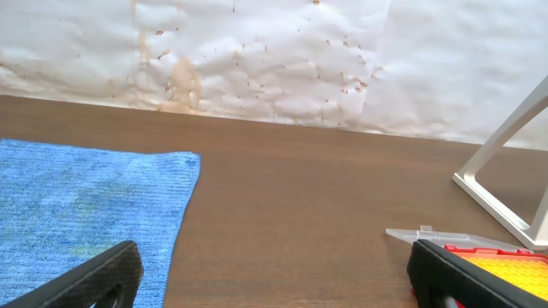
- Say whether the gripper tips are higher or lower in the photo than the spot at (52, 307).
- Higher
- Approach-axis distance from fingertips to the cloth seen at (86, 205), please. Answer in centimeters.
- Approx. 18.2 centimeters
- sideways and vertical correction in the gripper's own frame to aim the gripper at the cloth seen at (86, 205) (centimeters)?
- Left by 22.9 centimeters and down by 12.7 centimeters
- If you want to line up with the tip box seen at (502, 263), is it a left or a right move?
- Right
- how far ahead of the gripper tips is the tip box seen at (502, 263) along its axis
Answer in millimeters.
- Approx. 136 millimeters
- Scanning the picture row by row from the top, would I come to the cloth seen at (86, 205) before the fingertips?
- Yes
